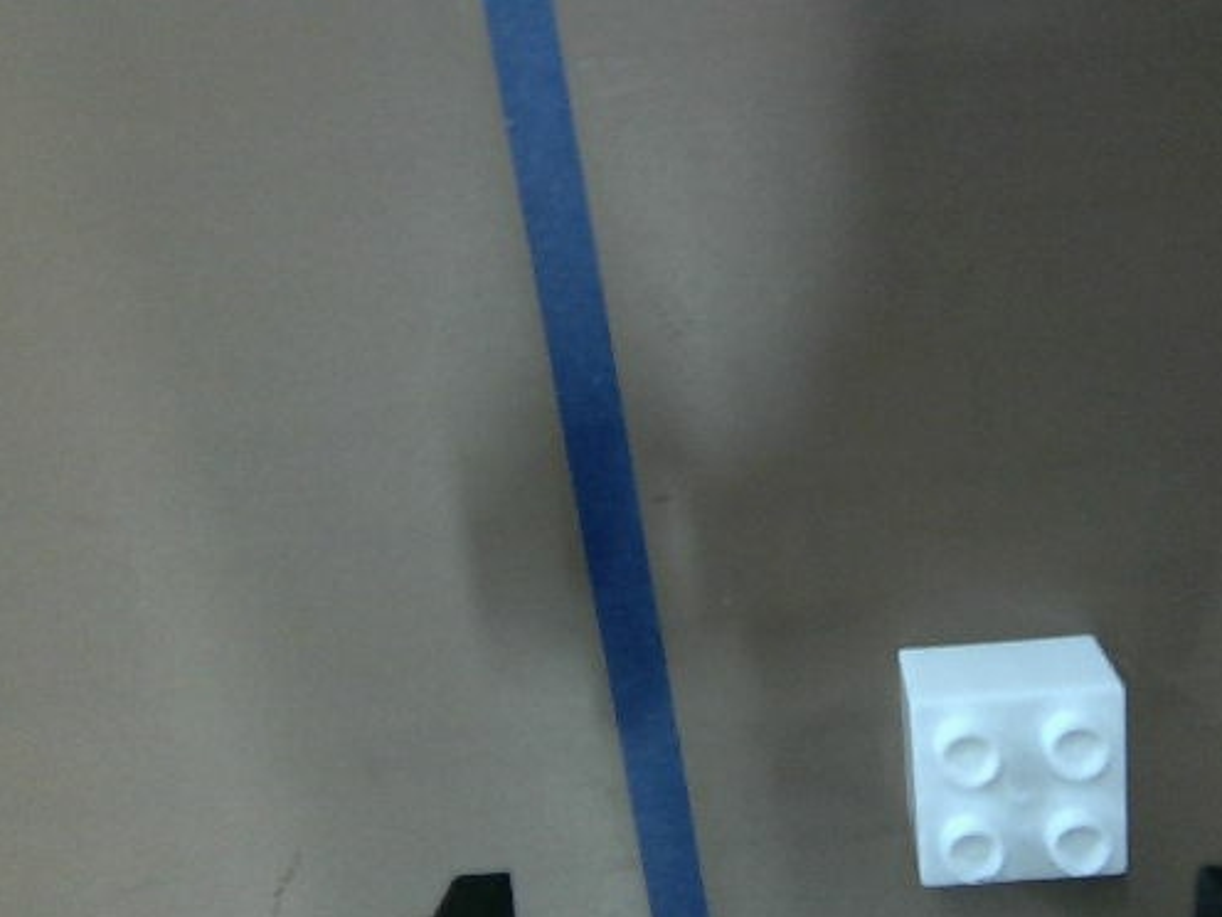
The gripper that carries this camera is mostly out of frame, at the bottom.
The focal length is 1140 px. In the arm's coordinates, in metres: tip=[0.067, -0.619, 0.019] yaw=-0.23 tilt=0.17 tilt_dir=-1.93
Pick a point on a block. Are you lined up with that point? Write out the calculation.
Block: at (1013, 758)
Going straight down, the gripper lands at: (852, 783)
Error right in the image ~ 0.023 m
Error up in the image ~ 0.013 m
Image right, in the arm's axes = (cos(yaw), sin(yaw)) = (cos(-0.23), sin(-0.23)) = (0.974, -0.228)
Image up, in the arm's axes = (-sin(yaw), cos(yaw)) = (0.228, 0.974)
Move = error right * image right + error up * image up = 0.023 * (0.974, -0.228) + 0.013 * (0.228, 0.974) = (0.025, 0.007) m
Goal = tip + move = (0.067, -0.619) + (0.025, 0.007) = (0.092, -0.612) m
Length of the move = sqrt(0.025**2 + 0.007**2) = 0.026 m
Lined up (within 0.02 m)? 0.026 >= 0.02, so no
